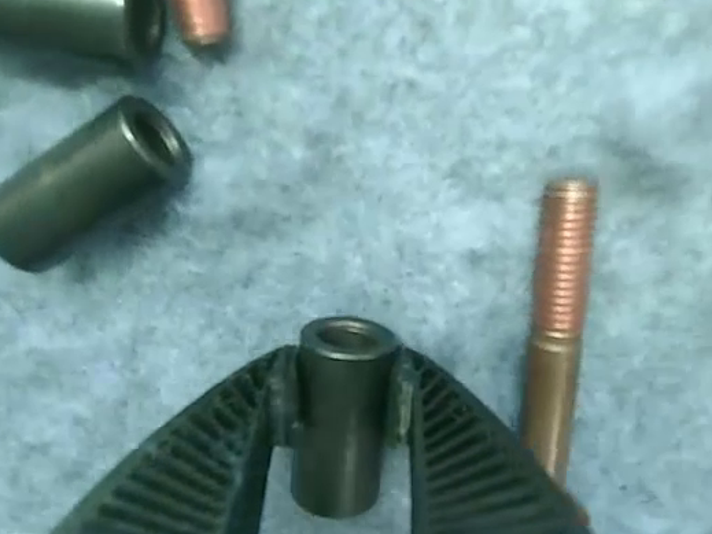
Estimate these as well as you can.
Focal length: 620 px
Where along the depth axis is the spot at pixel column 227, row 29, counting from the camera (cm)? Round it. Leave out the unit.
10
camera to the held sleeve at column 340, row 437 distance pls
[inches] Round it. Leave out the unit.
4
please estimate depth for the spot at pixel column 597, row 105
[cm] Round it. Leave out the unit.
10
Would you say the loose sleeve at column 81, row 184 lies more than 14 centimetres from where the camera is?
No
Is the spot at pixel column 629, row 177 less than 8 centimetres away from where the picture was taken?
No
